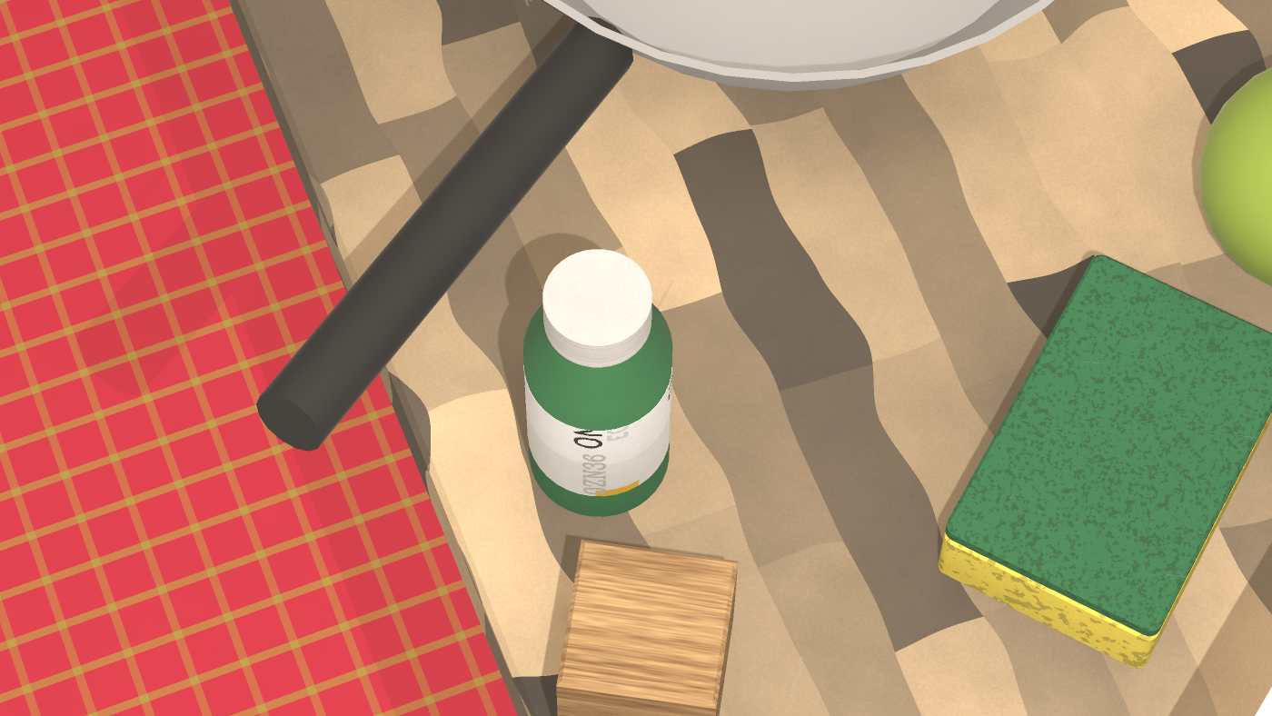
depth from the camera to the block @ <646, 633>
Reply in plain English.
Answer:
From the viewpoint of this photo, the block @ <646, 633> is 925 mm away.
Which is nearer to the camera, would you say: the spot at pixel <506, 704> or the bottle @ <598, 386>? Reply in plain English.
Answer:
The nearer to the camera, of the spot at pixel <506, 704> and the bottle @ <598, 386>, is the bottle @ <598, 386>.
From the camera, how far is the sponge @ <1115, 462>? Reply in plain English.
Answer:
Looking through the camera, the sponge @ <1115, 462> is about 963 mm away.
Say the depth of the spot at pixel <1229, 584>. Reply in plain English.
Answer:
From the look of it, the spot at pixel <1229, 584> is 981 mm from the camera.
